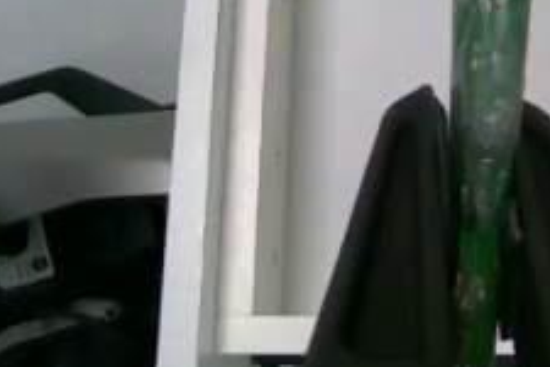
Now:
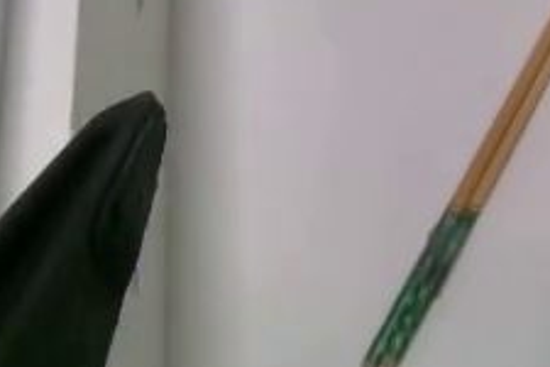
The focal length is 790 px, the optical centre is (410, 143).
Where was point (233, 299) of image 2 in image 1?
[326, 178]
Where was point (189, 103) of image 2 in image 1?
[304, 59]
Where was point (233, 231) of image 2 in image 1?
[327, 138]
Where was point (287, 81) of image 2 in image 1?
[363, 48]
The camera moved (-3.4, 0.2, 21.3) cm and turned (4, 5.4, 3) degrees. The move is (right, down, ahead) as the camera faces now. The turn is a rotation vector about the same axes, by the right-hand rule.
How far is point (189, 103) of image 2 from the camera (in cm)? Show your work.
Same point in image 1: (304, 59)
Lens distortion: small
Corrected for the turn = (304, 59) rotated by (-4, -5.4, -3) degrees = (225, 121)
Disparity in x = 225 - 189 = 36 px
Pixels from centre = 225 - 410 = -185 px
Depth = (focal length × move right - pixels from centre × move ahead) / disparity = (790 × (-3.4) - (-185) × 21.3) / 36 = (-2686 - (-3940.5)) / 36 = 1254.5 / 36 = 34.8 cm
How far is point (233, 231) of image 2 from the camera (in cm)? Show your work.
Same point in image 1: (327, 138)
Lens distortion: small
Corrected for the turn = (327, 138) rotated by (-4, -5.4, -3) degrees = (252, 200)
Disparity in y = 200 - 231 = -31 px
Pixels from centre = 200 - 143 = 57 px
Depth = (focal length × move down - pixels from centre × move ahead) / disparity = (790 × 0.2 - 57 × 21.3) / (-31) = (158 - 1214.1) / (-31) = -1056.1 / (-31) = 34.1 cm
